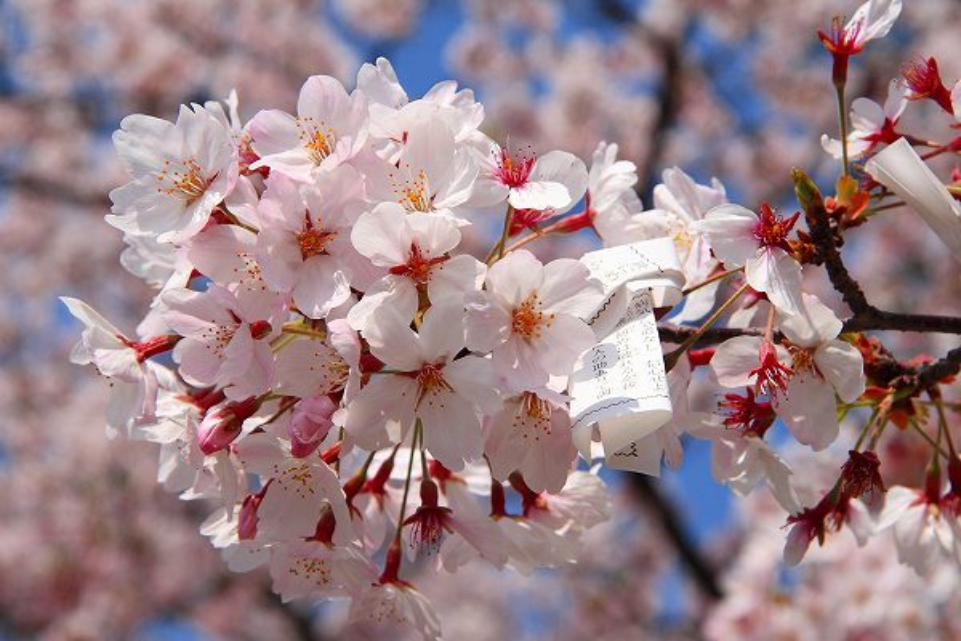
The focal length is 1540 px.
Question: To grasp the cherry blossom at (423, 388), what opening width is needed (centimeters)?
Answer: 3.7

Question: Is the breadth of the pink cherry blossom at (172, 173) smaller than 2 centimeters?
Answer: No

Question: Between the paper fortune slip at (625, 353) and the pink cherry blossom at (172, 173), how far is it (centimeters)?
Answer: 12.2

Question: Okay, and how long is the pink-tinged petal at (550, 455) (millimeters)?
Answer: 19

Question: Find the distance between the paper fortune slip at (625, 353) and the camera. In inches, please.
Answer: 13.9

